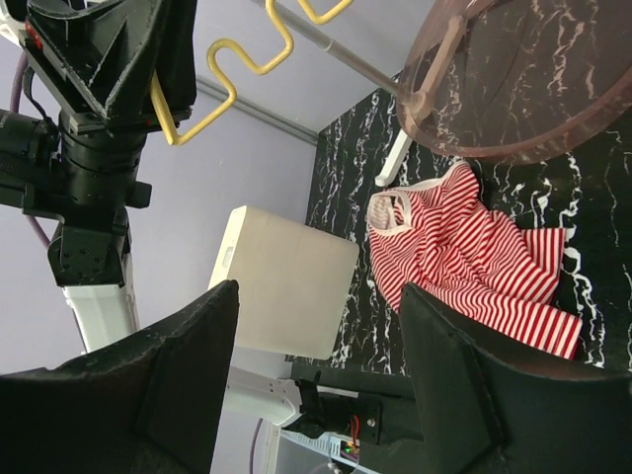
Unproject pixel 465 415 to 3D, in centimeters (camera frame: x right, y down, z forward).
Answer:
(3.1, 3.7, 8.1)

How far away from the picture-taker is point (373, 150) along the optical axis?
0.94m

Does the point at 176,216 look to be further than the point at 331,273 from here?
Yes

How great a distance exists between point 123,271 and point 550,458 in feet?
1.27

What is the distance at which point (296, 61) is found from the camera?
95.5 centimetres

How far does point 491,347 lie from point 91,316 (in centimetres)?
41.1

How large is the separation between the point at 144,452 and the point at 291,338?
747 mm

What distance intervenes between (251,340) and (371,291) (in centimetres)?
26.1

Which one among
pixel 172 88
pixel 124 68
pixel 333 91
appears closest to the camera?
pixel 124 68

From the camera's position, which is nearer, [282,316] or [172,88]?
[172,88]

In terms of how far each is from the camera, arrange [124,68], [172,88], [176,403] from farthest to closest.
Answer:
1. [172,88]
2. [124,68]
3. [176,403]

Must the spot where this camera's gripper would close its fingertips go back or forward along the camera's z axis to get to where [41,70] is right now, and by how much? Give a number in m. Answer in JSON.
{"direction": "forward", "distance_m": 0.095}

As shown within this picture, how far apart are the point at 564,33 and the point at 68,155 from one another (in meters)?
0.69

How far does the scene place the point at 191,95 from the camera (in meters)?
0.26

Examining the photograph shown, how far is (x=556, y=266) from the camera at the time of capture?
0.49 meters

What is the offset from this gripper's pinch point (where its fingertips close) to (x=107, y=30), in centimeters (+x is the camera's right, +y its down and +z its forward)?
(-12.2, -14.2, 7.2)

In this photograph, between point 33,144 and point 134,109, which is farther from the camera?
point 33,144

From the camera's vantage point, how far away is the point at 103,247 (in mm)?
339

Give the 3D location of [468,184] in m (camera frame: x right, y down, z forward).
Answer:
(0.241, -0.093, 0.626)

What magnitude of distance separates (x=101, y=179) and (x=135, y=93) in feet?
0.35

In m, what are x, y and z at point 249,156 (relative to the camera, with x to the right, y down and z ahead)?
(-0.202, -0.242, 1.106)

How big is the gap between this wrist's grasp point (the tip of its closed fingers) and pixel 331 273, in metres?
0.70

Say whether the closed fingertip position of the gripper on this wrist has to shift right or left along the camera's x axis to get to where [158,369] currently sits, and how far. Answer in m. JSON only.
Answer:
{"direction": "left", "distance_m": 0.031}

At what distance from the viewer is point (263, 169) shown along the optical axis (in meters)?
1.12

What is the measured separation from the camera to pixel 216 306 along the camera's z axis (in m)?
0.12

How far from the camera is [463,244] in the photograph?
0.61 metres

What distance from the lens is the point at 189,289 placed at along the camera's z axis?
0.95 metres
